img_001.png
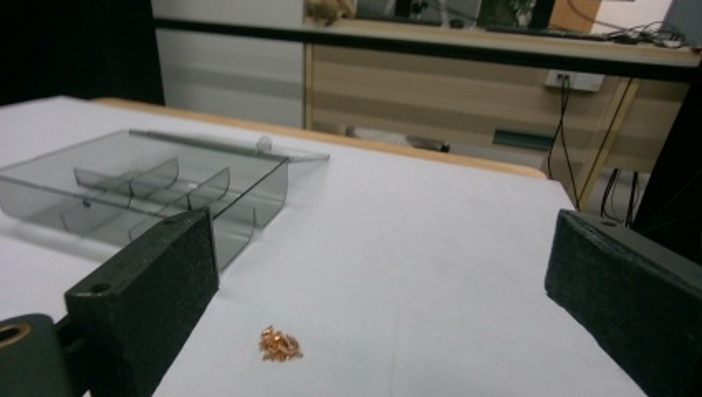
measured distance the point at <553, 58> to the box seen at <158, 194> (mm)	993
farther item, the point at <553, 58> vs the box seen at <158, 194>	point at <553, 58>
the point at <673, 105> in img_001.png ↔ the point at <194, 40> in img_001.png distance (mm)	1718
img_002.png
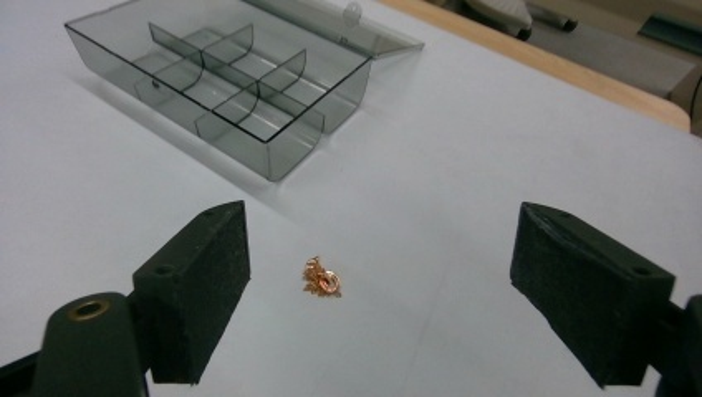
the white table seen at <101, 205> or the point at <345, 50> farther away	point at <345, 50>
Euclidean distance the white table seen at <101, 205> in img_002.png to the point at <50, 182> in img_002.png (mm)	38
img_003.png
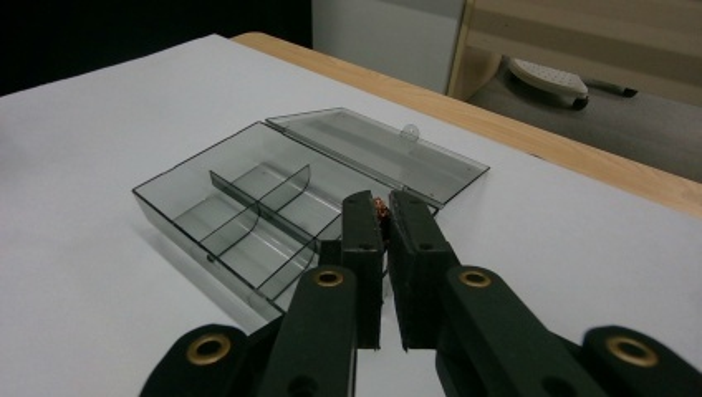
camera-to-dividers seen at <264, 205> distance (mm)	270
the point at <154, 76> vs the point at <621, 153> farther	point at <621, 153>
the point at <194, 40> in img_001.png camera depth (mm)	1480
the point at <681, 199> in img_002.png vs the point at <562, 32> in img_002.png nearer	point at <681, 199> in img_002.png
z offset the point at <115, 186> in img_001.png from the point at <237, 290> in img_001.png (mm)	70
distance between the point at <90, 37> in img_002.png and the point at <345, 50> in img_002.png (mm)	186
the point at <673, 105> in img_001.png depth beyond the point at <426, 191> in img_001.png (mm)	711
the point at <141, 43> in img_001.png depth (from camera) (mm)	1303
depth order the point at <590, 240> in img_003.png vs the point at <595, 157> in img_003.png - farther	point at <595, 157> in img_003.png
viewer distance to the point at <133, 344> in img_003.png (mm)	217
